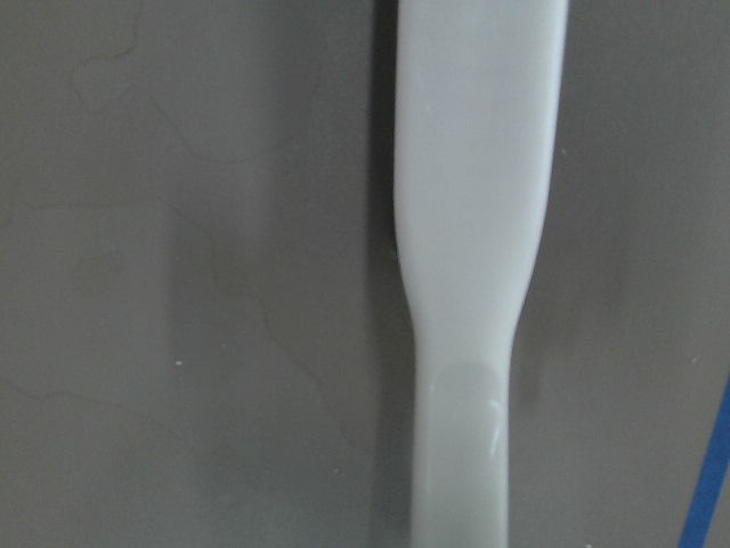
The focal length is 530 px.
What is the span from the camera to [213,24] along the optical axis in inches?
6.62

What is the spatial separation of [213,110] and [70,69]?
48 mm

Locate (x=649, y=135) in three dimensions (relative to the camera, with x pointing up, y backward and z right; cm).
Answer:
(4.6, -17.7, 9.5)

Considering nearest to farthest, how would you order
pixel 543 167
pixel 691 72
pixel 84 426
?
pixel 543 167
pixel 691 72
pixel 84 426

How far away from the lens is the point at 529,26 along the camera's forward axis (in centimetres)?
12.4

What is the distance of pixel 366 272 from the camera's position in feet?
0.606

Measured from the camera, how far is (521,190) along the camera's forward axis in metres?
0.131

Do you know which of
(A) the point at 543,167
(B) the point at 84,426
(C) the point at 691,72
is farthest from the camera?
(B) the point at 84,426

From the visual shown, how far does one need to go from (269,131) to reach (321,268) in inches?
1.93

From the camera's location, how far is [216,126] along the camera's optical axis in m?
0.174

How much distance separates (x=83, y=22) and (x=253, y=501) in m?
0.177

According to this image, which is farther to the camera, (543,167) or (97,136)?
(97,136)

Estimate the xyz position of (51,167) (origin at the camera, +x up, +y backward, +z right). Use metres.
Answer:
(0.035, -0.176, -0.105)

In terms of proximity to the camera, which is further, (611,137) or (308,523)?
(308,523)

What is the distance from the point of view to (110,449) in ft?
0.647

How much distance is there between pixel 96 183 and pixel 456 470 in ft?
0.481

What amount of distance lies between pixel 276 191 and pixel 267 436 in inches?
3.58

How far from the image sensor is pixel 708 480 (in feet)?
0.663

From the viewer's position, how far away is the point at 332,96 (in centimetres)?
17.3

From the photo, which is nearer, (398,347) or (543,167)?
(543,167)

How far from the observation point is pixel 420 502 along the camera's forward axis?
14.3cm

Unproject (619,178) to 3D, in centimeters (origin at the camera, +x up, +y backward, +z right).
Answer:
(3.2, -17.9, 8.6)

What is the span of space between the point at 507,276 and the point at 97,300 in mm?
141
